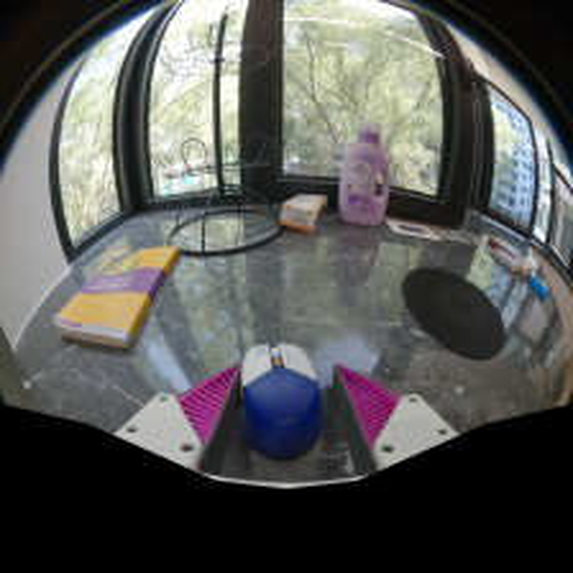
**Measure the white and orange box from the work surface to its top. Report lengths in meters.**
It's 0.057 m tall.

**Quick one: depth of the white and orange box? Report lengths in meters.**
I'd estimate 0.448 m.

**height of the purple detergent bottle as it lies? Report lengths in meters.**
It's 0.247 m tall.

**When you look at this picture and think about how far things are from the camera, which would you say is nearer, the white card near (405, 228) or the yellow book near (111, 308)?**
The closer one is the yellow book.

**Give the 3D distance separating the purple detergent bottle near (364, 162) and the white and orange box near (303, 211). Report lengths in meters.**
Around 0.191 m, point to point.

